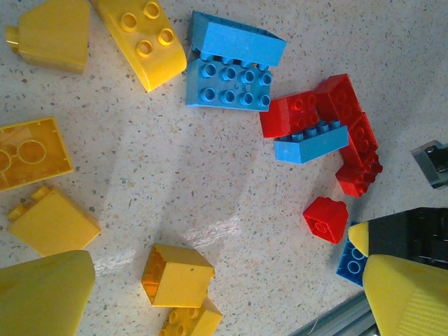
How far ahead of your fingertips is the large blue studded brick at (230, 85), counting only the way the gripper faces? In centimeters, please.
13.7 centimeters
